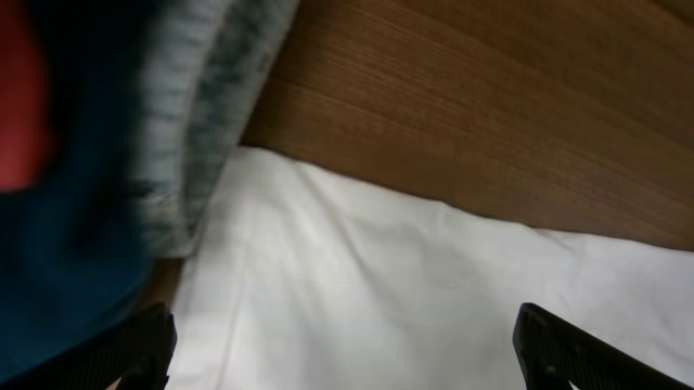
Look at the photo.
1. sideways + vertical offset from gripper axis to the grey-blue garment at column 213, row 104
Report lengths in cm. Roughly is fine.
It's 7cm to the left and 4cm up.
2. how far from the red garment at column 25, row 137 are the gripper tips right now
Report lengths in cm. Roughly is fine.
I'd put it at 10cm.
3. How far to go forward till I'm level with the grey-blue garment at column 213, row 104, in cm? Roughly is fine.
Roughly 11cm ahead of the tips.
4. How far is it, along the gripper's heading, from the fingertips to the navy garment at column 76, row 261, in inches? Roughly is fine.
That'd be 1in.
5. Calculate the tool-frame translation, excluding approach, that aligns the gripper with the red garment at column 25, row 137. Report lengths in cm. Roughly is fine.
Move the gripper 8cm to the left and 5cm up.
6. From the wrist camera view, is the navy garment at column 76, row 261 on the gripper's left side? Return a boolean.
True
